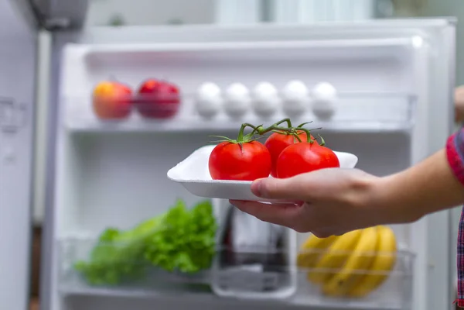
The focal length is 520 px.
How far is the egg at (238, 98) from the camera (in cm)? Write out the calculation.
Opposite edges: (237, 82), (237, 117)
True size ≈ 8.4 cm
Size in pixels = 117 - 82 = 35 px
Distance = focal length * true size / size in pixels = 520 * 8.4 / 35 = 124.8 cm
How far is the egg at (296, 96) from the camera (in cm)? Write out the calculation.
Opposite edges: (295, 80), (295, 117)
True size ≈ 8.7 cm
Size in pixels = 117 - 80 = 37 px
Distance = focal length * true size / size in pixels = 520 * 8.7 / 37 = 122.3 cm
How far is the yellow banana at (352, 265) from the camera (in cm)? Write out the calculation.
Opposite edges: (376, 226), (328, 295)
True size ≈ 19.1 cm
Size in pixels = sqrt((376 - 328)^2 + (295 - 226)^2) = 84 px
Distance = focal length * true size / size in pixels = 520 * 19.1 / 84 = 118.2 cm
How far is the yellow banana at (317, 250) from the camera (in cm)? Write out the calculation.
Opposite edges: (332, 235), (305, 267)
True size ≈ 9.7 cm
Size in pixels = sqrt((332 - 305)^2 + (267 - 235)^2) = 42 px
Distance = focal length * true size / size in pixels = 520 * 9.7 / 42 = 120.1 cm
